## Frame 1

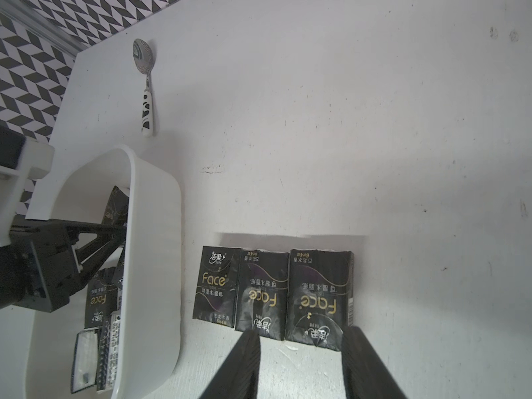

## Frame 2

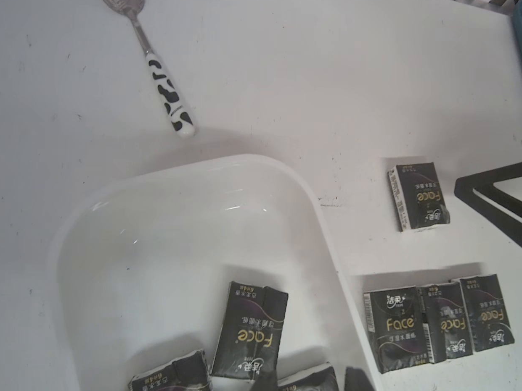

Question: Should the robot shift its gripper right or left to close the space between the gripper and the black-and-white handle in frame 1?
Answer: left

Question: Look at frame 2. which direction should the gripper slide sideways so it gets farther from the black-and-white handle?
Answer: right

